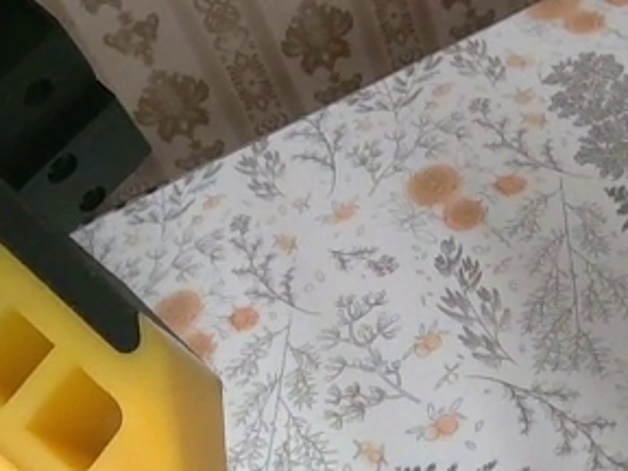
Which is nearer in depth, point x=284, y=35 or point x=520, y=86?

Point x=520, y=86 is closer.

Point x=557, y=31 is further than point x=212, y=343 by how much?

About 0.109 m further away.

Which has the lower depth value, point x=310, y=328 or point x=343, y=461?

Point x=343, y=461 is closer.

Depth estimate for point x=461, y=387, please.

Estimated at 0.485 m.

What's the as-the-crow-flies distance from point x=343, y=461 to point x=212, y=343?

Close to 0.137 m.

